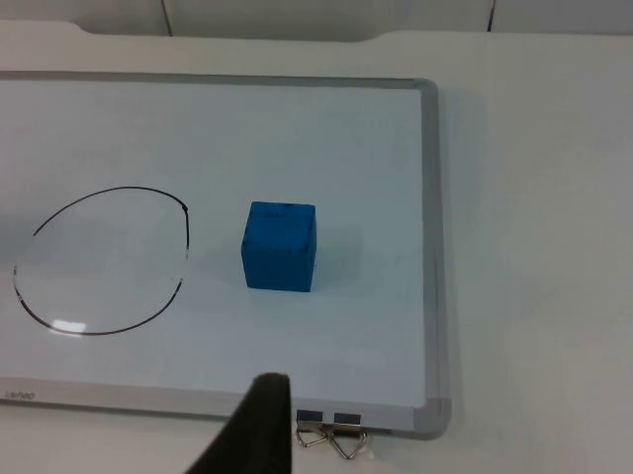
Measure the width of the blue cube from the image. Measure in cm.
5.7 centimetres.
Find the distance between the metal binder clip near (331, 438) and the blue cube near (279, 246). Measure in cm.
13.8 centimetres.
